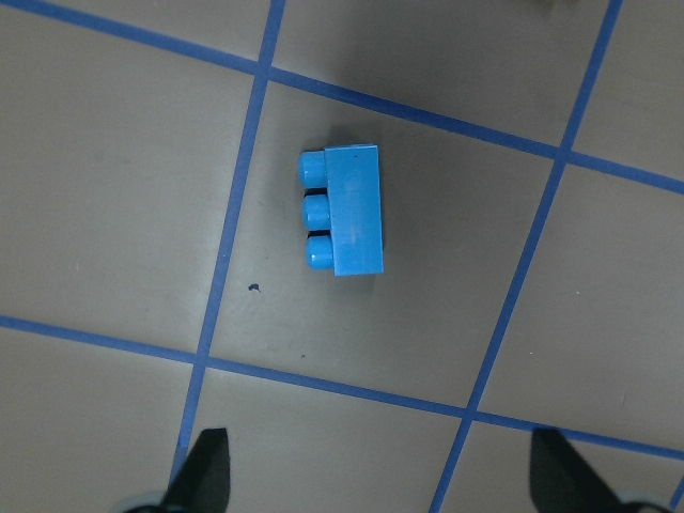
distance camera to the surface at (619, 166): 40 cm.
the surface at (78, 404) depth estimate: 42 cm.
the surface at (615, 387) depth (from camera): 45 cm.
